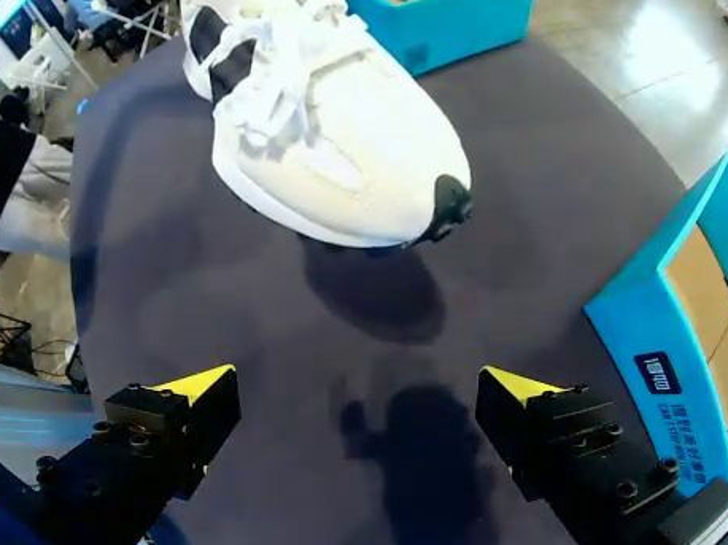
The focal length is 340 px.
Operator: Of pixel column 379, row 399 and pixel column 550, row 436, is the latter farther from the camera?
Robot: No
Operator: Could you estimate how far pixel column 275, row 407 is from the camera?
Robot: Pixel column 275, row 407 is at a depth of 0.336 m.
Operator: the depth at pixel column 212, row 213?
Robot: From the lens, pixel column 212, row 213 is about 0.419 m away.
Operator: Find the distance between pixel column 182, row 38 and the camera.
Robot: The estimated depth of pixel column 182, row 38 from the camera is 0.607 m.
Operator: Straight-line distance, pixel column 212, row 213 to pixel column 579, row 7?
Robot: The straight-line distance between pixel column 212, row 213 and pixel column 579, row 7 is 3.096 m.
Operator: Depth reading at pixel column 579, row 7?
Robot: The photo places pixel column 579, row 7 at a depth of 1.631 m.
